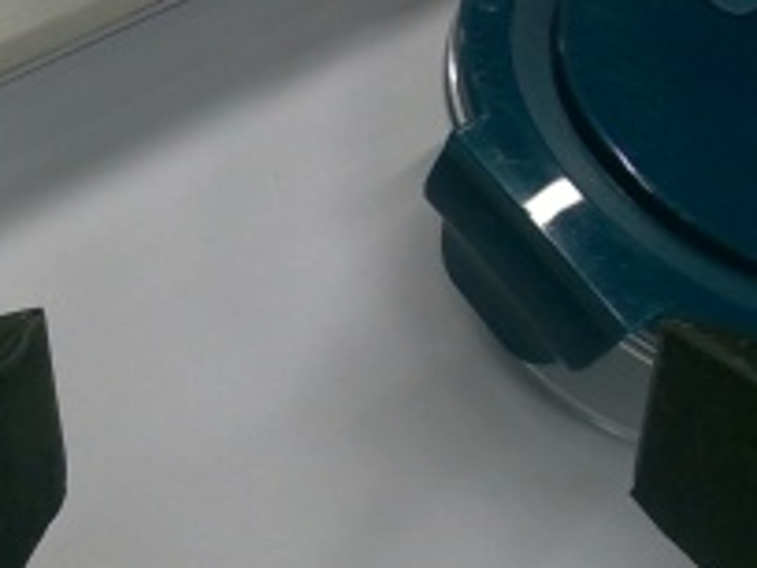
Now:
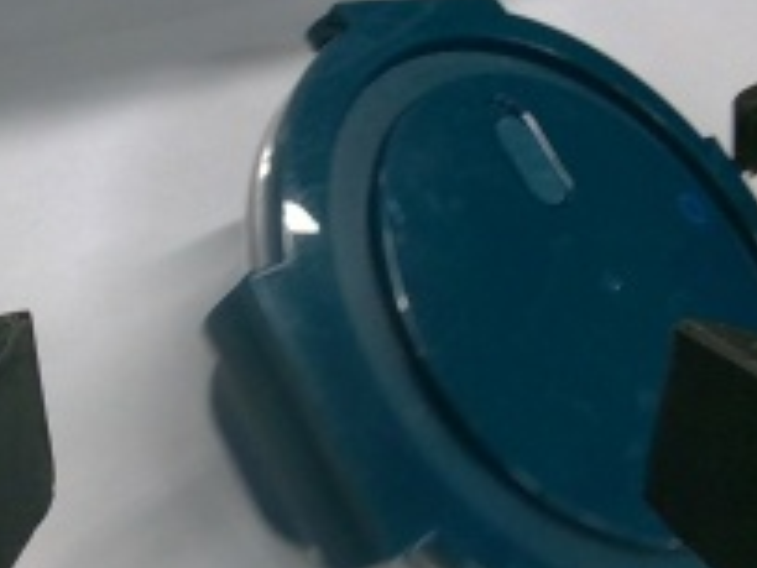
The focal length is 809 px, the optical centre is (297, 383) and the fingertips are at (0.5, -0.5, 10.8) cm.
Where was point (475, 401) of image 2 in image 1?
[687, 195]
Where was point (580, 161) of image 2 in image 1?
out of view
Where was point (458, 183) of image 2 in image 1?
[638, 18]
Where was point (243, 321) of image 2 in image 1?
[454, 172]
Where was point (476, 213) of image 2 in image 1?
[662, 38]
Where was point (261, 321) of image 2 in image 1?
[468, 166]
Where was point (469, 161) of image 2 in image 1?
out of view
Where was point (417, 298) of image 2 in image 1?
[611, 120]
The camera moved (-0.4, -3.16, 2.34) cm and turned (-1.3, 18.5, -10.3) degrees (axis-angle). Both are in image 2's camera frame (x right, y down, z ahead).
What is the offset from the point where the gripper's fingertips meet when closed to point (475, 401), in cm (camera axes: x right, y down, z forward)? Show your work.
Match in image 1: (687, 195)
Lens distortion: small
With the camera's turn undone = (687, 195) rotated by (1.3, -18.5, 10.3) degrees = (427, 239)
Shift in y = 239 - 401 = -162 px
Pixels from centre = 239 - 383 = -144 px
Depth = (focal length * move down - pixels from centre * move ahead) / shift = (809 * (-3.16) - (-144) * 2.34) / (-162) = (-2556.44 - (-336.96)) / (-162) = -2219.48 / (-162) = 13.7 cm
Right of the camera = (x - centre x) * depth / focal length = (475 - 297) * 13.7 / 809 = 3.0 cm
Down from the camera = (y - centre y) * depth / focal length = (401 - 383) * 13.7 / 809 = 0.3 cm
Offset = (right, down, depth) - fingertips = (3.0, 0.3, 13.7) - (0.5, -0.5, 10.8) = (2.5, 0.8, 2.9) cm
Would the fingertips close on that exact spot? no
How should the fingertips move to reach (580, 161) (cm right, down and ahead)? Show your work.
Match in image 1: out of view, so can't triangulate
Depth: about 17.6 cm
Right of the camera = (x - centre x) * depth / focal length = (580 - 297) * 17.6 / 809 = 6.2 cm
Down from the camera = (y - centre y) * depth / focal length = (161 - 383) * 17.6 / 809 = -4.8 cm
Offset = (right, down, depth) - fingertips = (6.2, -4.8, 17.6) - (0.5, -0.5, 10.8) = (5.7, -4.3, 6.8) cm
Would the fingertips close on that exact spot? no
